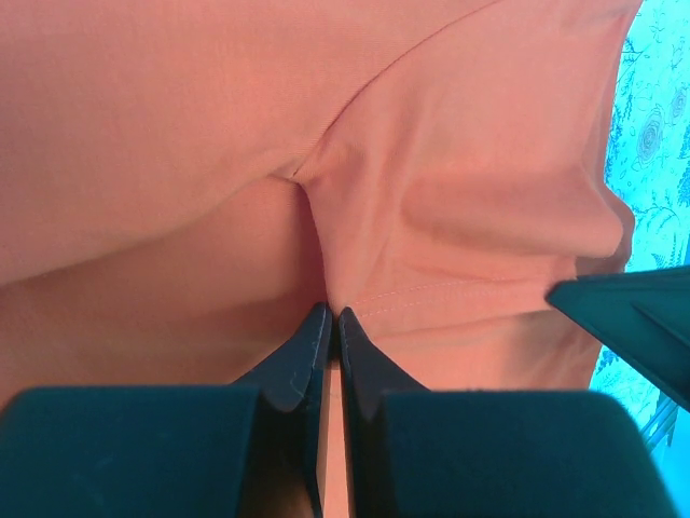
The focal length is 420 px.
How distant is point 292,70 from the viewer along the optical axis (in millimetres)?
123

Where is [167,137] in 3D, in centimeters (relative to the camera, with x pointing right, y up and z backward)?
(-4.3, 3.2, -10.8)

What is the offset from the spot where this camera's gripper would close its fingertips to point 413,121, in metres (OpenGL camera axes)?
(0.029, 0.068, -0.001)

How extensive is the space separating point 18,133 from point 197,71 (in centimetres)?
4.3

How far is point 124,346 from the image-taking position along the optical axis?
119 millimetres

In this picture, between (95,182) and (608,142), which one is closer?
(95,182)

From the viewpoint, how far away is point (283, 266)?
0.14 meters

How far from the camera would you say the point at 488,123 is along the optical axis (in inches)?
6.99

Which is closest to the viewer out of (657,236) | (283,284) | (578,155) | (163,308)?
(163,308)

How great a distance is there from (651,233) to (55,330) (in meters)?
0.40

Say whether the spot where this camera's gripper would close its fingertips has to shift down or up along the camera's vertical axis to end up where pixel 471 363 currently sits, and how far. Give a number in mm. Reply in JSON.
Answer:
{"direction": "down", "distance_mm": 36}

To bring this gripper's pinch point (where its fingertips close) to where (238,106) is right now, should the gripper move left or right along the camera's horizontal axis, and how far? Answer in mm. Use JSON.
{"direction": "left", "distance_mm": 26}

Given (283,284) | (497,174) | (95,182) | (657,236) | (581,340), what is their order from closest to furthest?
(95,182) < (283,284) < (497,174) < (581,340) < (657,236)

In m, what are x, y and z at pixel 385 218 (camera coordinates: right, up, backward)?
(0.018, 0.016, -0.153)

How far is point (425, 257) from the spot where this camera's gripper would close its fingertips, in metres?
0.05

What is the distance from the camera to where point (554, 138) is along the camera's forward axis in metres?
0.21

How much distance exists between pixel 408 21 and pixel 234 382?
0.13 m

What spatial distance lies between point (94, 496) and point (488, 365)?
237mm

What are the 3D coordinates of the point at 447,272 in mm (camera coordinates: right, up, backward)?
(49, -4, -185)

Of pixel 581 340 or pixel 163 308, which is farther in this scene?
pixel 581 340

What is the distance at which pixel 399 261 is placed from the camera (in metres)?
0.17

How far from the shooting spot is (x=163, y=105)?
0.11m

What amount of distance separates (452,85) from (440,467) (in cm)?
15.6

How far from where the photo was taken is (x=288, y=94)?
0.406ft

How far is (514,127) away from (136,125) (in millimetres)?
157

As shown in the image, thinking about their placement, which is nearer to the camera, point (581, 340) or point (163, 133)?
point (163, 133)

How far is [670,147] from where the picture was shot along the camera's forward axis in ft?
1.02
